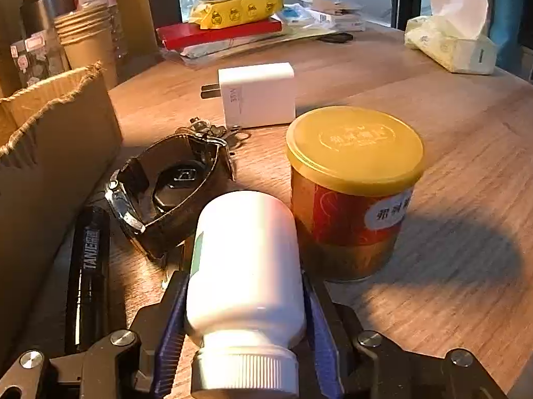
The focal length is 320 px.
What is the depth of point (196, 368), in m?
0.078
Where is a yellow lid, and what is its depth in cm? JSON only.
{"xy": [353, 188], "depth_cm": 10.0}
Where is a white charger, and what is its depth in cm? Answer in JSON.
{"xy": [260, 101], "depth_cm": 23.0}
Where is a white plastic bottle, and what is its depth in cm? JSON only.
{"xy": [244, 270], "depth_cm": 9.5}
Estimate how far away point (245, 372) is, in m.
0.073
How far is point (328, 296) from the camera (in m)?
0.096
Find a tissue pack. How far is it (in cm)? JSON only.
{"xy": [450, 39], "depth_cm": 30.5}
